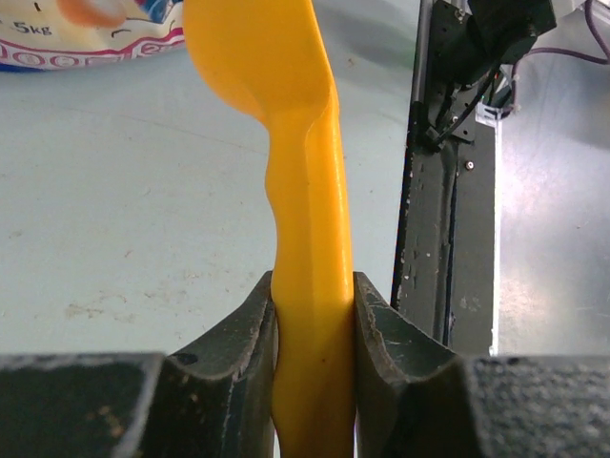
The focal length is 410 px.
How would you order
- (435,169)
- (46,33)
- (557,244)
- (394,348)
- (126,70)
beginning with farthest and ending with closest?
(557,244), (435,169), (126,70), (46,33), (394,348)

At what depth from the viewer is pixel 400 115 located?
1.540ft

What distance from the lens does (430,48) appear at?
0.504 meters

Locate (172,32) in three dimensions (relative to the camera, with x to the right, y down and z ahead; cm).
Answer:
(-9.8, -14.6, 30.9)

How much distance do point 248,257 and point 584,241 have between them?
1.460 feet

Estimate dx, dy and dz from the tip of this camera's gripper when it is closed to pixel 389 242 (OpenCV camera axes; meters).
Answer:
(0.082, -0.004, 0.270)

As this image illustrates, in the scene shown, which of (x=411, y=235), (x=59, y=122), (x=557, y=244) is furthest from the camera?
(x=557, y=244)

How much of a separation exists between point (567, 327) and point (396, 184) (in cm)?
27.1

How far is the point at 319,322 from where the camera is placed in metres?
0.105

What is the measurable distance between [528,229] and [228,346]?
1.639 feet

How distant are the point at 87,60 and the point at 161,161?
9.2 centimetres

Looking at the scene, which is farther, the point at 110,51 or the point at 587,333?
the point at 587,333

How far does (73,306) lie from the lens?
1.028 feet

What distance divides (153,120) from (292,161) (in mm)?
296

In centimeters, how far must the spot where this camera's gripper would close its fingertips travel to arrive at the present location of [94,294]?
24.0

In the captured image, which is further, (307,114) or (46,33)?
(46,33)

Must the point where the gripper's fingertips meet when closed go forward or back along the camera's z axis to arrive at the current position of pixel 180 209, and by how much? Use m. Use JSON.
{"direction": "forward", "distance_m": 0.209}

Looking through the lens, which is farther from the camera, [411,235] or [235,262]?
[411,235]

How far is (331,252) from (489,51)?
0.415m

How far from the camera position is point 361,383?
0.097 m

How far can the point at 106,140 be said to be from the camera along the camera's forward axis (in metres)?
0.352

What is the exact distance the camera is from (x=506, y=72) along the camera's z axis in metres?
0.544

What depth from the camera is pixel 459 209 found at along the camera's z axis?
45.7 cm

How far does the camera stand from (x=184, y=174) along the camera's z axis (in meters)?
0.367

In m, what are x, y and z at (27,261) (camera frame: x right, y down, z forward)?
(-0.205, 0.024, 0.311)

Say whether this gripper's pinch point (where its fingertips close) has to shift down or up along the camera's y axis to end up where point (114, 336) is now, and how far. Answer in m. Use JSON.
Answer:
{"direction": "down", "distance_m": 0.063}

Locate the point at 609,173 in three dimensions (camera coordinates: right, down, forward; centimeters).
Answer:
(44.8, -8.2, 57.4)
